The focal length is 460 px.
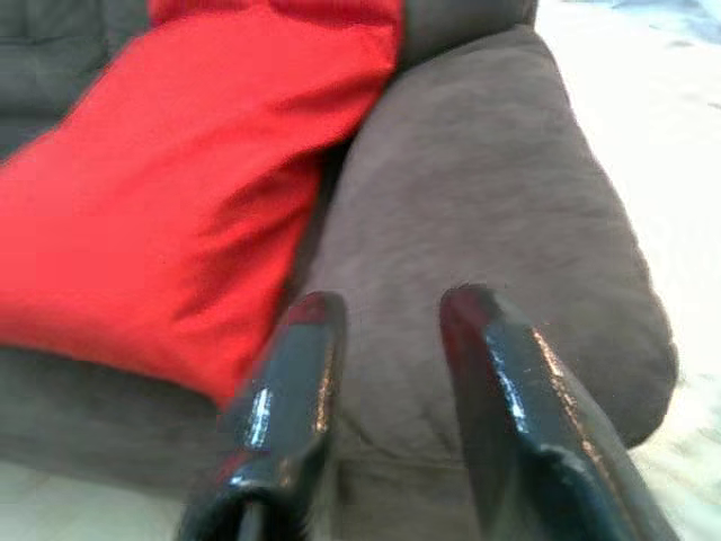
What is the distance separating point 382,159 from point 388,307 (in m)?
0.201

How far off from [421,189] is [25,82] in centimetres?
88.0

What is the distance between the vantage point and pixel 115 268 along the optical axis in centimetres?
35.8

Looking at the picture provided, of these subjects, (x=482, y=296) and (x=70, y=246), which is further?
(x=70, y=246)

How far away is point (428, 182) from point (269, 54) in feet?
1.141

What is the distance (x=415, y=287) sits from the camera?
0.293 m

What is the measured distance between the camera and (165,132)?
1.585ft

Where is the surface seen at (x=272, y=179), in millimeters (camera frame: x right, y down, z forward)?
(-90, -85, 462)

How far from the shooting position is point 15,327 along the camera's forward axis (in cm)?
35.0

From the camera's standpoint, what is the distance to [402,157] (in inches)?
16.94

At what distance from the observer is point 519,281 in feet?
0.915

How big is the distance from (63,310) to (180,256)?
9.2 cm

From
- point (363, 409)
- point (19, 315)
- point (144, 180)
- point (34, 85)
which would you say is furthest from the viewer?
point (34, 85)

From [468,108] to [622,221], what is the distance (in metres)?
0.210

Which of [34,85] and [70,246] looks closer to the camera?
[70,246]

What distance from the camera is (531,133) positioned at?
16.11 inches

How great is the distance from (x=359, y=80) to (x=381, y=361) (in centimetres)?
45.3

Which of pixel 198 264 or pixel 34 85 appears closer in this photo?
pixel 198 264

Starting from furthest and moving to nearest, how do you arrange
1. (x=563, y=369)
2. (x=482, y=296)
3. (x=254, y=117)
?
(x=254, y=117)
(x=482, y=296)
(x=563, y=369)

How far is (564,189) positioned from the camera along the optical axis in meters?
0.342

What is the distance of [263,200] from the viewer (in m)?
0.452

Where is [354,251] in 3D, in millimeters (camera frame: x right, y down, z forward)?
(-5, -9, 353)

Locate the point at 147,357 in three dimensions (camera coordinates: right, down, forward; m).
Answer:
(-0.164, 0.072, 0.348)
